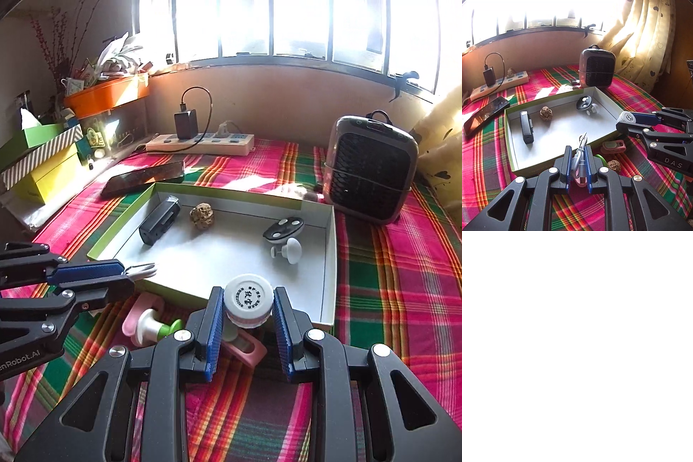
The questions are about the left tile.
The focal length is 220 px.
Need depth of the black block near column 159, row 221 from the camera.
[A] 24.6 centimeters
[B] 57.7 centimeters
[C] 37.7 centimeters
A
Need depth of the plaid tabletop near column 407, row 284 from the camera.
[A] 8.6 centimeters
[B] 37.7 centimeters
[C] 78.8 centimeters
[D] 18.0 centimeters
D
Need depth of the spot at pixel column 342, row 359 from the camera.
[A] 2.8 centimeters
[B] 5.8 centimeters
B
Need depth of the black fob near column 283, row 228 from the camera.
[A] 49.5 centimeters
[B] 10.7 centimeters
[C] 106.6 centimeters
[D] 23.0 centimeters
D
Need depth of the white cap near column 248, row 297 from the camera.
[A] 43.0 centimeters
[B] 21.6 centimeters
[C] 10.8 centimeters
C
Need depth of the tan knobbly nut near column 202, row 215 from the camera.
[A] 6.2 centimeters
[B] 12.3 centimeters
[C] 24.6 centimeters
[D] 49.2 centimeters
C
